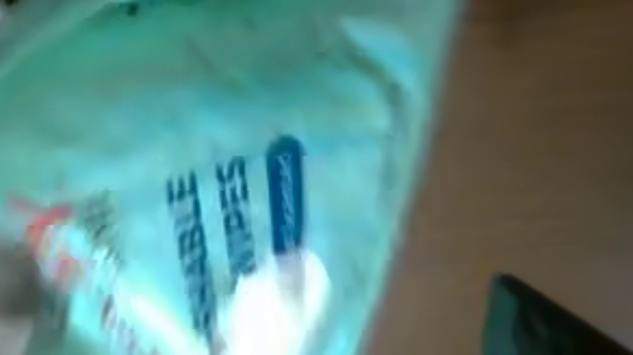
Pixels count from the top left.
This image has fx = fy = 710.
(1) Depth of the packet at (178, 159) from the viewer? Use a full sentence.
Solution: Measured from the camera, the packet at (178, 159) is 0.080m away.
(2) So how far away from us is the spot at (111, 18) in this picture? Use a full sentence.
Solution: The spot at (111, 18) sits 0.079m from the camera.
